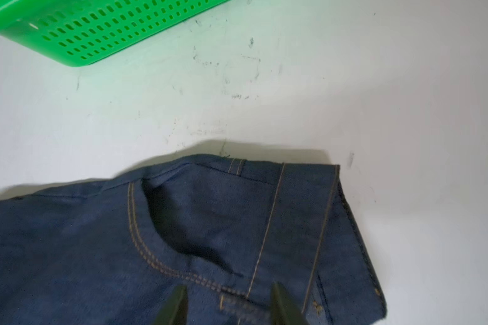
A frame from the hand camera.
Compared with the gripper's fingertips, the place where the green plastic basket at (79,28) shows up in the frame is higher.
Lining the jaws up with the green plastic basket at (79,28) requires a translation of 4.7 inches left and 4.4 inches up.
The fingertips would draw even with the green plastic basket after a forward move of 5.6 inches.
